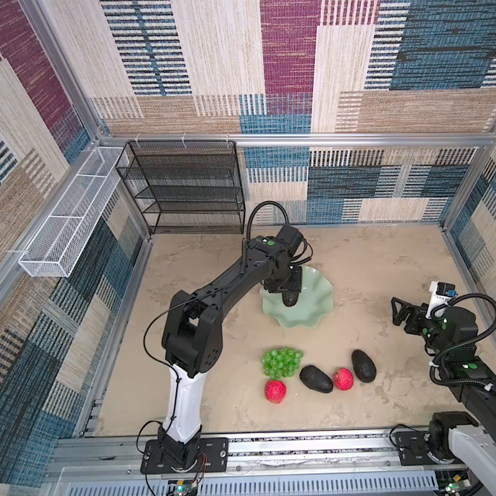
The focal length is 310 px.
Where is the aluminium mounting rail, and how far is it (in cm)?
(356, 451), 76.9 cm
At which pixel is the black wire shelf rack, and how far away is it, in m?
(194, 186), 1.123 m
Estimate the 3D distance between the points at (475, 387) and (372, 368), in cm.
29.7
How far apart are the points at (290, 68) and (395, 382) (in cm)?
88.5
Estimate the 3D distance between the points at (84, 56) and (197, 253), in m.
0.644
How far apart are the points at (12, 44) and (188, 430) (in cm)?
88.8
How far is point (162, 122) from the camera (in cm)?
92.9
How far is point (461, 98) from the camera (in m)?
0.896
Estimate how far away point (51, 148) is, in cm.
77.9
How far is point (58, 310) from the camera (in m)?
0.785
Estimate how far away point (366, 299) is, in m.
1.027
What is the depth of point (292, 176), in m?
1.106
